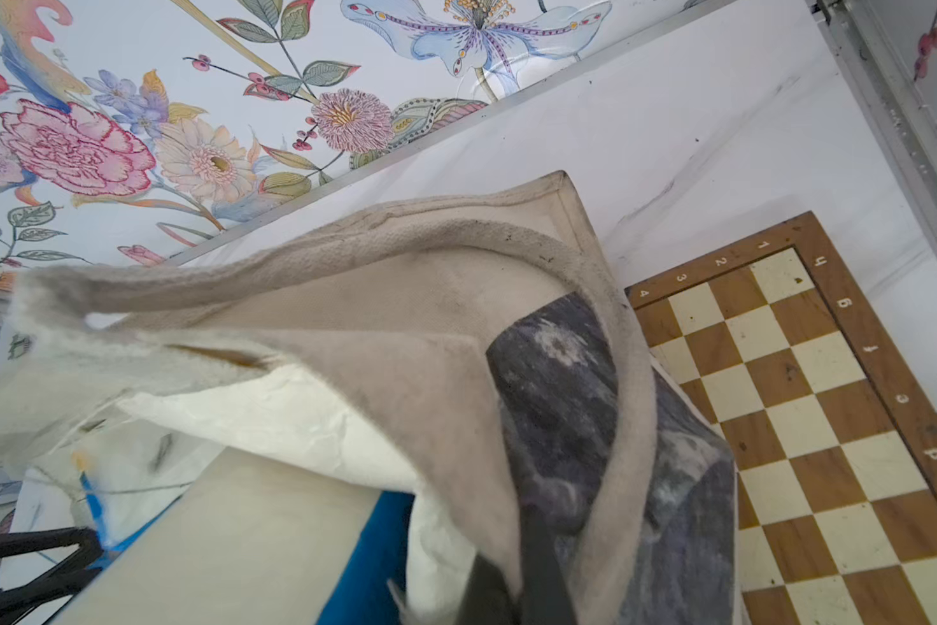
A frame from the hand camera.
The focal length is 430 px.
the wooden chessboard at (893, 591) left-right relation to gripper: right
